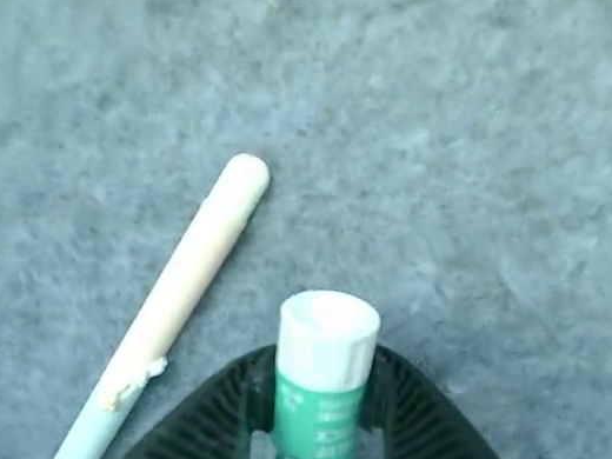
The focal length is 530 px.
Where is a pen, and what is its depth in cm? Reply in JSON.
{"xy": [179, 314], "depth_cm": 14.5}
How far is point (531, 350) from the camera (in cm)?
13.9
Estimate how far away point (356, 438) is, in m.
0.116
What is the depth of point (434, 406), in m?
0.103
